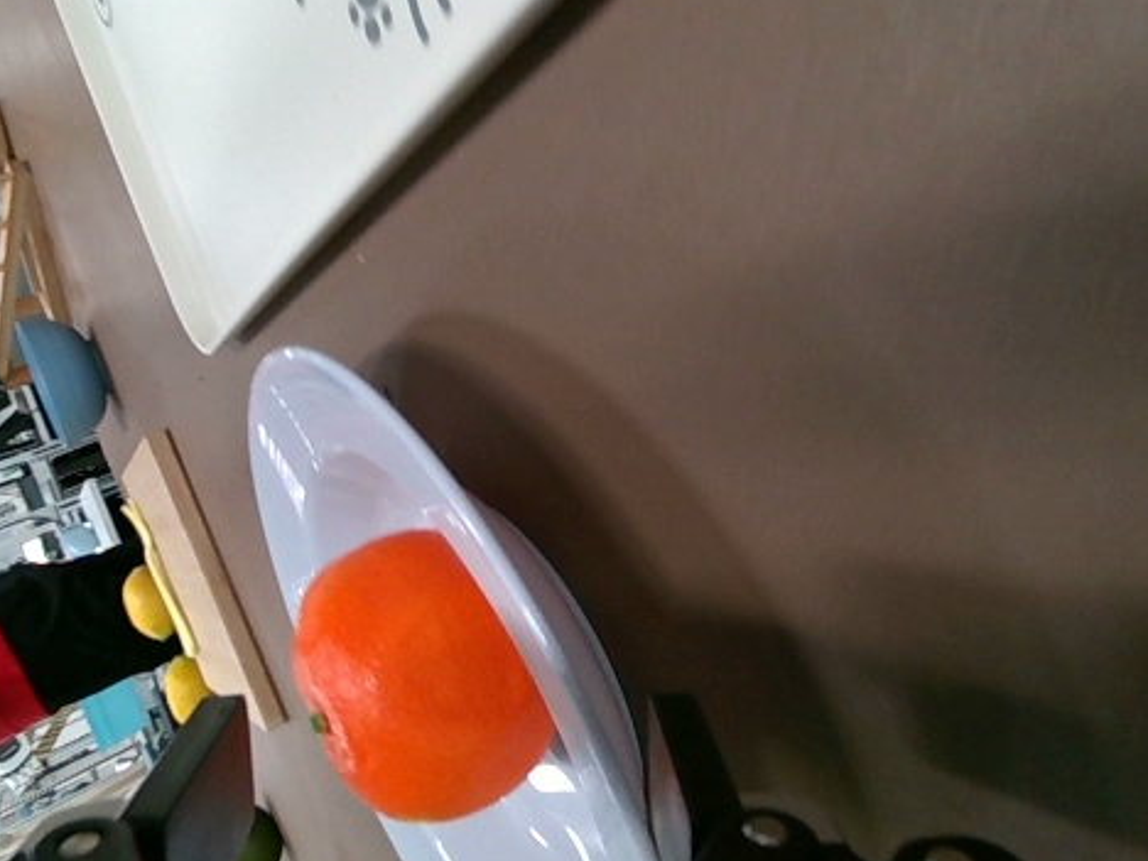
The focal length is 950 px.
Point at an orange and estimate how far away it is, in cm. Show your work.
Pixel: (420, 675)
Opposite edges: (341, 557), (485, 805)
Apparent span = √((485 − 341)² + (805 − 557)²) = 287 px
Actual span ≈ 7.2 cm
Distance from the camera = focal length × actual span / apparent span = 950 × 7.2 / 287 = 23.8 cm
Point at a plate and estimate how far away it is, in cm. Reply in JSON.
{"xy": [334, 467], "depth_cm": 28.3}
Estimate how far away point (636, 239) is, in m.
0.168
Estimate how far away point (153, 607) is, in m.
1.064
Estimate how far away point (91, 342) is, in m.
0.940
